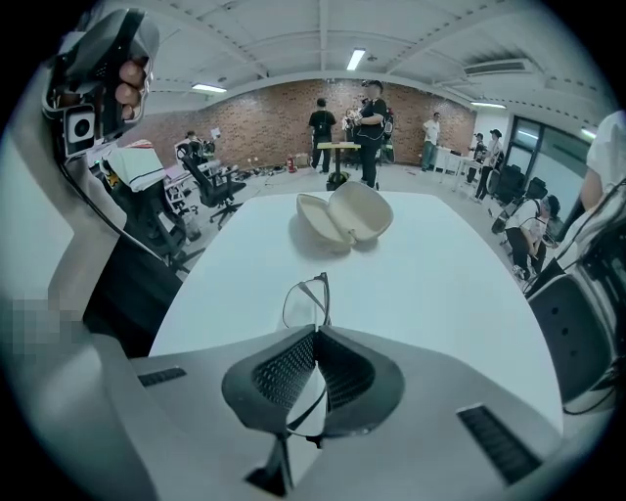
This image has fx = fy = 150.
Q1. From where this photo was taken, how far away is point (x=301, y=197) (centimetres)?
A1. 28.7 centimetres

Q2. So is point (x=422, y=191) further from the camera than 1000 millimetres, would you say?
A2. Yes

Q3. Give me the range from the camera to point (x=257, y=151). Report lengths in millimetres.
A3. 3862 millimetres

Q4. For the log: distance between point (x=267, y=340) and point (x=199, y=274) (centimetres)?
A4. 22.7 centimetres

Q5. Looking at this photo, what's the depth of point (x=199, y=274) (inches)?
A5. 8.7 inches

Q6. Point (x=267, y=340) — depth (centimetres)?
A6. 7.8 centimetres

